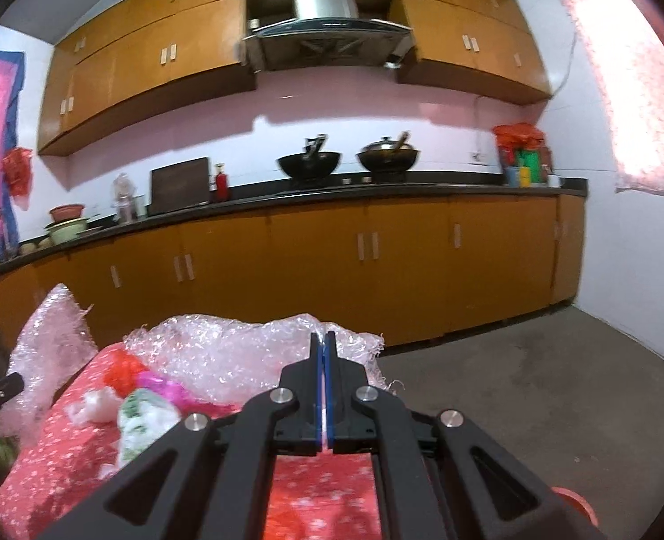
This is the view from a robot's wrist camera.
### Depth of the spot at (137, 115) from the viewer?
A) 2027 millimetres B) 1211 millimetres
B

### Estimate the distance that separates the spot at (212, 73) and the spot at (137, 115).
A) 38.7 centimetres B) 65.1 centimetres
B

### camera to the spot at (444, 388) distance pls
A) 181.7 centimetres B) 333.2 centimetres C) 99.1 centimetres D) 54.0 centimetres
C

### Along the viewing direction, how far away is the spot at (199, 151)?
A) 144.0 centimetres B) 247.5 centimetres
A

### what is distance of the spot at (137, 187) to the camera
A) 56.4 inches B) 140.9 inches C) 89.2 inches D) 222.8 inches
A

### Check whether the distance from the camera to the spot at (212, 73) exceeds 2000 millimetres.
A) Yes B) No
B

